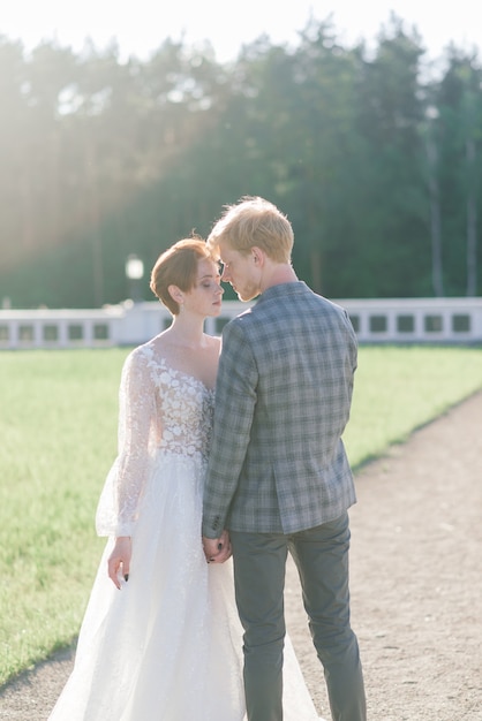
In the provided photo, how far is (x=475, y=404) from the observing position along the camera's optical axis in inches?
600

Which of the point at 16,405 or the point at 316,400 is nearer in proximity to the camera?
the point at 316,400

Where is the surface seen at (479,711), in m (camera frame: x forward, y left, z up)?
(4.16, -0.92, -1.35)

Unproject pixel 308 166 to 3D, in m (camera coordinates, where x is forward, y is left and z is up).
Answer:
(53.28, -3.33, 9.58)

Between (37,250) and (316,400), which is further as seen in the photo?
(37,250)

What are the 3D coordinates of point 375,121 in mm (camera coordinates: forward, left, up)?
(58625, -7290, 12985)

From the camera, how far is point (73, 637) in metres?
5.16

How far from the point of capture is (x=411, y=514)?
8.20 m

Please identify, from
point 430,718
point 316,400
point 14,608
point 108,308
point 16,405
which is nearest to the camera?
point 316,400

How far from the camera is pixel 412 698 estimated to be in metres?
4.32

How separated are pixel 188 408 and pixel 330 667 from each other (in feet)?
3.10

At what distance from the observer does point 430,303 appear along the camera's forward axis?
28.8m

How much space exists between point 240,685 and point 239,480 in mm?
774

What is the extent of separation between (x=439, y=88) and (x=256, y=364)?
5959 cm

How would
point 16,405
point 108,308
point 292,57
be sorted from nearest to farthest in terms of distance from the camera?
point 16,405 < point 108,308 < point 292,57

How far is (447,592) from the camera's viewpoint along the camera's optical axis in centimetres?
598

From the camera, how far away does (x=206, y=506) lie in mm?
3336

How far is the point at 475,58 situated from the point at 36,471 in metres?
56.5

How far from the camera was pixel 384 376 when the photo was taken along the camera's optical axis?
18.6 meters

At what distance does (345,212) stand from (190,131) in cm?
873

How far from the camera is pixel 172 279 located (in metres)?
3.52

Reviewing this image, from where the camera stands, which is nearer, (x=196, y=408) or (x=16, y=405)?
(x=196, y=408)

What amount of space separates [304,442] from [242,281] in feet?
1.72
